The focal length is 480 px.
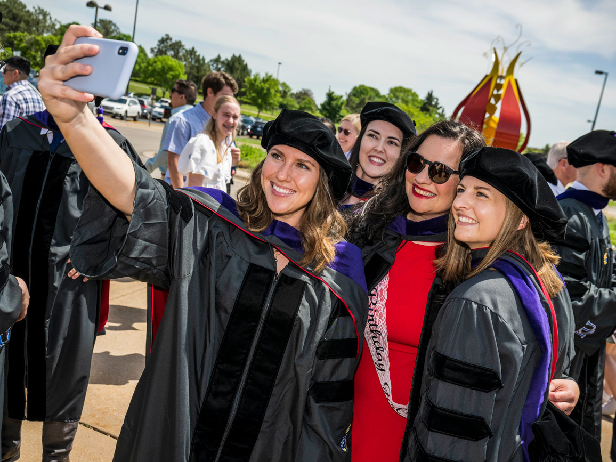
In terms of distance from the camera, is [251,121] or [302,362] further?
[251,121]

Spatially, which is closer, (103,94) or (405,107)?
(103,94)

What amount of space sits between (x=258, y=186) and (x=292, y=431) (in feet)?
3.40

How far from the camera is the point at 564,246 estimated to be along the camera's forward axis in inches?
121

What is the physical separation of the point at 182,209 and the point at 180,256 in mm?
172

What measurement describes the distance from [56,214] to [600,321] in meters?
3.43

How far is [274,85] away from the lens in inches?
2185

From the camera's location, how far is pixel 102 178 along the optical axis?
5.09 feet

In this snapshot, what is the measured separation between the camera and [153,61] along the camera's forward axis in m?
60.7

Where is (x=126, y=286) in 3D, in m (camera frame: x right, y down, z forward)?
(-2.18, 0.67, 5.86)

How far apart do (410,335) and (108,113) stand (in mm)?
33496

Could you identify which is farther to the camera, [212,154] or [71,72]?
[212,154]

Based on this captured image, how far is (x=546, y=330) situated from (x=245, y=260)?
1104 millimetres

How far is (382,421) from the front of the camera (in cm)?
220

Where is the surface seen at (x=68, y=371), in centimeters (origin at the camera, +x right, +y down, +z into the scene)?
(-142, 83, 292)

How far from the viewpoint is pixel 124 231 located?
1.69 meters

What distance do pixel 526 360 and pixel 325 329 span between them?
2.42 ft

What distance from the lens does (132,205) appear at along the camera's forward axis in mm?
1647

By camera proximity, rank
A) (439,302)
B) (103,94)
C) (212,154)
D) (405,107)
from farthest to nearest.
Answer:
(405,107) → (212,154) → (439,302) → (103,94)

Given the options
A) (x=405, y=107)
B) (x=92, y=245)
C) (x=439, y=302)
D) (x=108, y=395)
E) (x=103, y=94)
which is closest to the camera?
(x=103, y=94)

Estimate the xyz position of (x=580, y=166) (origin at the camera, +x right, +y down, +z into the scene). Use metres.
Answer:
(1.95, -0.46, 3.41)

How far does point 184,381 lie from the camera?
5.88 feet

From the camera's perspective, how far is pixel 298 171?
6.96ft
